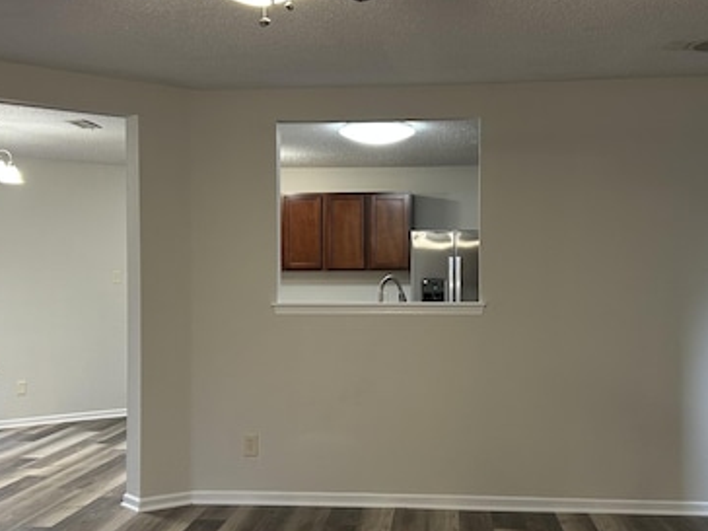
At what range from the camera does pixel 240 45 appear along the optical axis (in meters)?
3.77

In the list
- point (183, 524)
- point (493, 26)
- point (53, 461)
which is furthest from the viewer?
point (53, 461)

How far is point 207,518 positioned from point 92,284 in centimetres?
382

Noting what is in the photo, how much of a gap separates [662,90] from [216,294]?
8.87 feet

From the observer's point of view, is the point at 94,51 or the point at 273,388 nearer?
the point at 94,51

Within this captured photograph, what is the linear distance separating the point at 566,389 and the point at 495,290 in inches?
26.3

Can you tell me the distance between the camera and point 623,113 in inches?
176

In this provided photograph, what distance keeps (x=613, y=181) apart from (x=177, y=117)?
2.46 m

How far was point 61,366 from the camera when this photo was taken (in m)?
7.38

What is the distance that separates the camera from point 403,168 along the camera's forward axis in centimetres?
798

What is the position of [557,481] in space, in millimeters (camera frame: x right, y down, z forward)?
(1114, 1185, 4462)

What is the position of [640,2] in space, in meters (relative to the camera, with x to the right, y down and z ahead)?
(1.11, -1.01, 3.19)

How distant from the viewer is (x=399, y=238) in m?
7.54

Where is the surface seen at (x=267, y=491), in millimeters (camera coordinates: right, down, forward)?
(-494, 1285, 4612)

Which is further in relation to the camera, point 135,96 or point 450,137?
point 450,137

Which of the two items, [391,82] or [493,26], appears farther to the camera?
[391,82]

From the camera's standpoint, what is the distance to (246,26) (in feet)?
11.4

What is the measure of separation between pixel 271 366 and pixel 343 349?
16.8 inches

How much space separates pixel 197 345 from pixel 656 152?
9.06 feet

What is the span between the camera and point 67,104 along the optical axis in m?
4.34

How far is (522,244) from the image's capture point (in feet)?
14.8

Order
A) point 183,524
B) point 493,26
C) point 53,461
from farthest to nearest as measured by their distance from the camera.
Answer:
point 53,461 > point 183,524 > point 493,26

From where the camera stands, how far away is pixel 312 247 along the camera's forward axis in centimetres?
761
